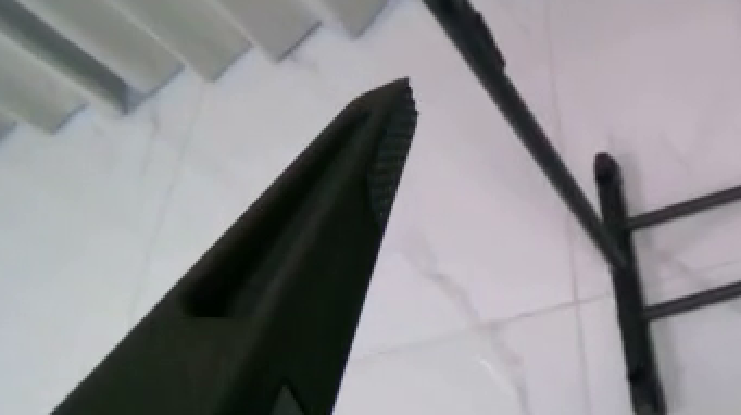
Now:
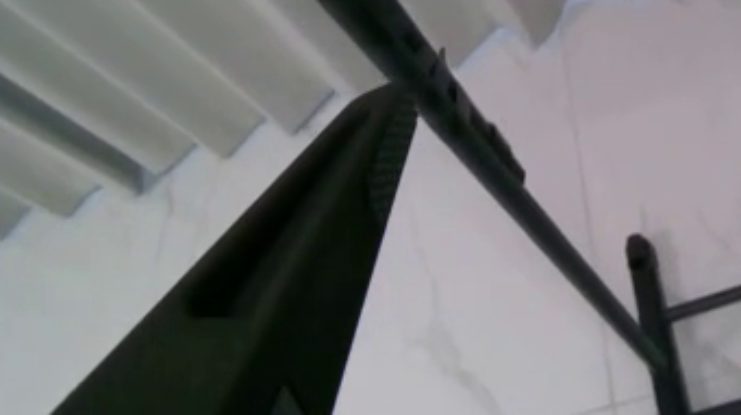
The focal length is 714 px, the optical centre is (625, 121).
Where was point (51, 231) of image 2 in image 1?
[36, 147]
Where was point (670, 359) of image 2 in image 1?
[630, 262]
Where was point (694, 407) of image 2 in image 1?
[648, 302]
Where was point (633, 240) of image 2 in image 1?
[600, 157]
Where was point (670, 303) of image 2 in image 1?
[632, 213]
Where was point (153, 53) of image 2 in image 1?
out of view
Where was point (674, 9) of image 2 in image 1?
out of view
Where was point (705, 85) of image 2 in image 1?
[674, 25]
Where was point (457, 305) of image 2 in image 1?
[434, 216]
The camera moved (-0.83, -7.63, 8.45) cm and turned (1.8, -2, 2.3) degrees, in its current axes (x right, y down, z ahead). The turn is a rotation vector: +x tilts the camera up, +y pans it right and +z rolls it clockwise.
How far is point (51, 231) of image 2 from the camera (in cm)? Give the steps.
Match in image 1: (36, 147)
Lens distortion: too large to triangulate
Estimated depth ≈ 149.3 cm
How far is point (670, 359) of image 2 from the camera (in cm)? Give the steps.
Match in image 1: (630, 262)
Lens distortion: small
Corrected for the turn = (630, 262) rotated by (-1.8, 2, -2.3) degrees = (661, 285)
Parallax in y = 285 − 359 = -74 px
Pixels from centre = 285 − 121 = 164 px
Depth = (focal length × move down − pixels from centre × move ahead) ÷ parallax = (714 × (-7.63) − 164 × 8.45) ÷ (-74) = (-5447.82 − 1385.8) ÷ (-74) = -6833.62 ÷ (-74) = 92.3 cm
